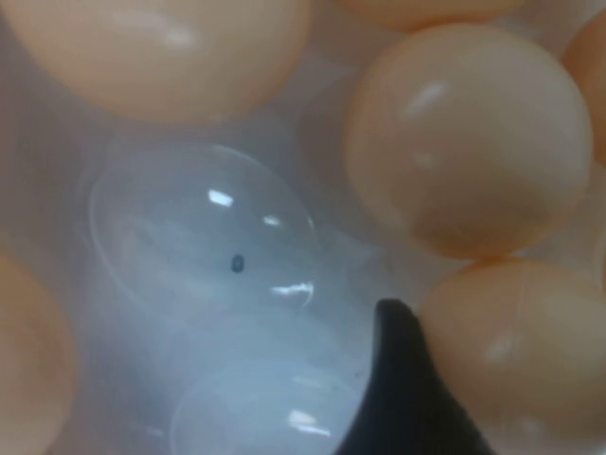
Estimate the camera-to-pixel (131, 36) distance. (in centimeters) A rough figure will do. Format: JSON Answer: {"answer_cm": 9}
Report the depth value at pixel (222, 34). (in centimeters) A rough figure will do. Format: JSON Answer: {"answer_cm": 9}
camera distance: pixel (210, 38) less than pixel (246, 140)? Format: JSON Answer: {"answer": true}
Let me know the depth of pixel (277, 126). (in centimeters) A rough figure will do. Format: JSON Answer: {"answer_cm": 14}
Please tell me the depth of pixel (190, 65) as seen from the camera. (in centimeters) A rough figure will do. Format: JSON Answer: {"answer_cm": 9}
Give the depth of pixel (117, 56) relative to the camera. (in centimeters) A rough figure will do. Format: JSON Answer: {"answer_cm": 9}
